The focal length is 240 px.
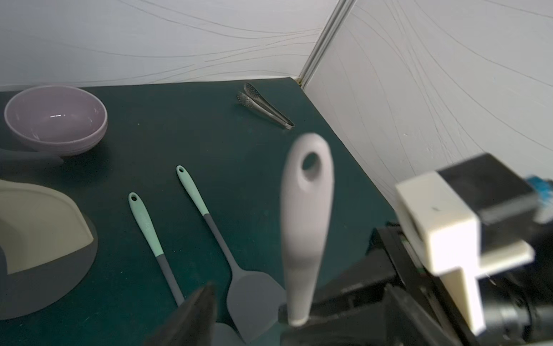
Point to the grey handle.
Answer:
(307, 218)

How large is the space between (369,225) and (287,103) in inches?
16.58

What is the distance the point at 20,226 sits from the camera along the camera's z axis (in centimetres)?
24.4

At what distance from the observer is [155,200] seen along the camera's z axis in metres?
0.447

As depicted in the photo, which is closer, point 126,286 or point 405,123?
point 126,286

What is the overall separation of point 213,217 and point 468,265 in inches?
16.63

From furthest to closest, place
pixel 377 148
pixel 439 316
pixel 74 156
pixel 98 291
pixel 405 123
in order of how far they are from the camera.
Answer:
pixel 377 148 → pixel 405 123 → pixel 74 156 → pixel 98 291 → pixel 439 316

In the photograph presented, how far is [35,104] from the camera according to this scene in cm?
40.5

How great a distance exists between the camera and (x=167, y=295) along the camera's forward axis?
0.381 meters

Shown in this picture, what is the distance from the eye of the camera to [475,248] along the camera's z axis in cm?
9.6

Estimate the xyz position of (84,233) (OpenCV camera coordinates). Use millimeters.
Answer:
(-207, 61, 285)

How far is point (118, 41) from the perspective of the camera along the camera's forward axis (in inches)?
19.22

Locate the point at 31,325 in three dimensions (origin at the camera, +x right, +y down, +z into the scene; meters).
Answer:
(-0.287, 0.168, 0.318)

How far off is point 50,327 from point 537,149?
0.859m

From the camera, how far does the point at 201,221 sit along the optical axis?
459 mm

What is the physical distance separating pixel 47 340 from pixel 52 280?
0.064 metres

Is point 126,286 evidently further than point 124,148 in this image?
No

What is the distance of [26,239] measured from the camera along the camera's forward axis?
0.824 feet
